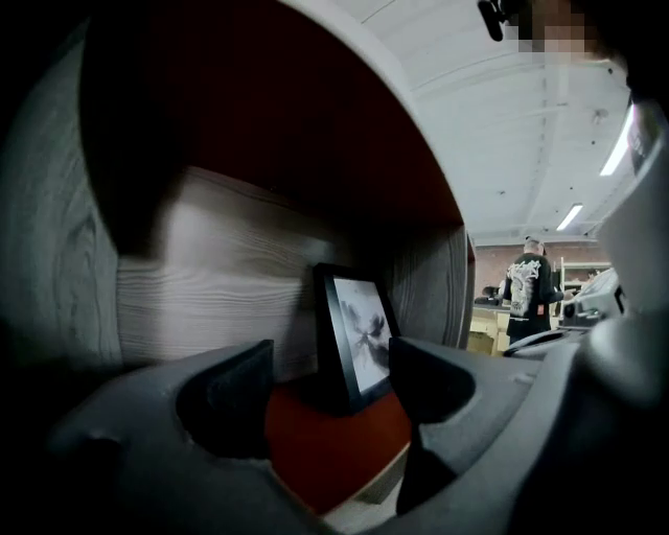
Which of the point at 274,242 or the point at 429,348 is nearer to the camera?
the point at 429,348

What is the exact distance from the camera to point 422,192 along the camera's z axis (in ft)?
0.387

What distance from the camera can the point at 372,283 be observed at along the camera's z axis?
21.5 cm

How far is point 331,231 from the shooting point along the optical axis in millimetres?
193

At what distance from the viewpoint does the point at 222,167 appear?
10.2cm

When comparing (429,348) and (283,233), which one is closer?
(429,348)

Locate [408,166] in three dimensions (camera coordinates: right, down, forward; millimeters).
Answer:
(50, -68, 92)

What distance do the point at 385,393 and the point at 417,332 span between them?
0.084m

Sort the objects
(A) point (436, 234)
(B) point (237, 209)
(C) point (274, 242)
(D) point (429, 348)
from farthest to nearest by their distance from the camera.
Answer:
1. (A) point (436, 234)
2. (C) point (274, 242)
3. (B) point (237, 209)
4. (D) point (429, 348)

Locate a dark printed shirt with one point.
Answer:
(527,293)

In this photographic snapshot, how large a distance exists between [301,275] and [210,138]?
142 millimetres

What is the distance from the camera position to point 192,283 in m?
0.100

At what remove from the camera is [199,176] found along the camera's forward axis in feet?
0.318

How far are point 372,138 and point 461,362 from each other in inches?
4.50

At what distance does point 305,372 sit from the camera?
0.549ft

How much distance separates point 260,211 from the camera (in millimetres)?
135

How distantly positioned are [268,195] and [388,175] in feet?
0.361

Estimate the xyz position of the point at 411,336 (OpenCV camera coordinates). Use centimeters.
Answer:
(10.0, 9.4, 18.4)
